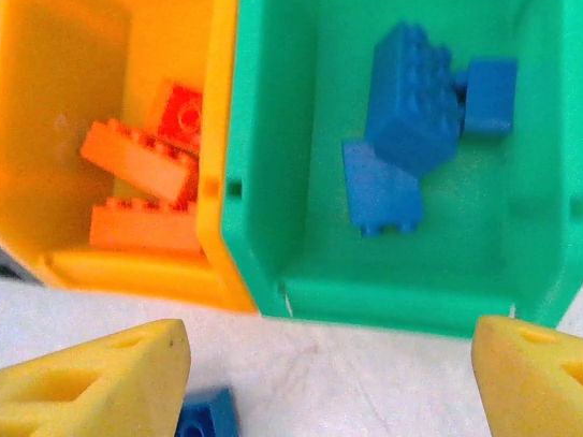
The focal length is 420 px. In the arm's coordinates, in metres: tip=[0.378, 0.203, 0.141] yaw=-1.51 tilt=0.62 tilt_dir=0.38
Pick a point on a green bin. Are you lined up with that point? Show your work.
Green bin: pixel (413, 303)
Going straight down, the gripper lands at: (373, 291)
Offset right in the image ≈ 0.016 m
Offset up in the image ≈ -0.004 m
Image right, in the arm's axes = (cos(yaw), sin(yaw)) = (cos(-1.51), sin(-1.51)) = (0.061, -0.998)
Image up, in the arm's axes = (-sin(yaw), cos(yaw)) = (0.998, 0.061)
Move = offset right · image right + offset up · image up = 0.016 · (0.061, -0.998) + (-0.004) · (0.998, 0.061) = (-0.003, -0.016) m
Target = tip + move = (0.378, 0.203) + (-0.003, -0.016) = (0.375, 0.187) m
Distance to move = √((-0.003)² + (-0.016)²) = 0.016 m
Lined up (within 0.02 m)? 0.016 < 0.02, so yes
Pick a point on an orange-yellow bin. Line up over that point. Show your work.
Orange-yellow bin: pixel (215, 136)
Going straight down, the gripper lands at: (373, 291)
Offset right in the image ≈ -0.051 m
Offset up in the image ≈ 0.059 m
Image right, in the arm's axes = (cos(yaw), sin(yaw)) = (cos(-1.51), sin(-1.51)) = (0.061, -0.998)
Image up, in the arm's axes = (-sin(yaw), cos(yaw)) = (0.998, 0.061)
Move = offset right · image right + offset up · image up = -0.051 · (0.061, -0.998) + 0.059 · (0.998, 0.061) = (0.056, 0.054) m
Target = tip + move = (0.378, 0.203) + (0.056, 0.054) = (0.434, 0.257) m
Distance to move = √(0.056² + 0.054²) = 0.078 m
Already lined up (within 0.02 m)? 0.078 ≥ 0.02, so no
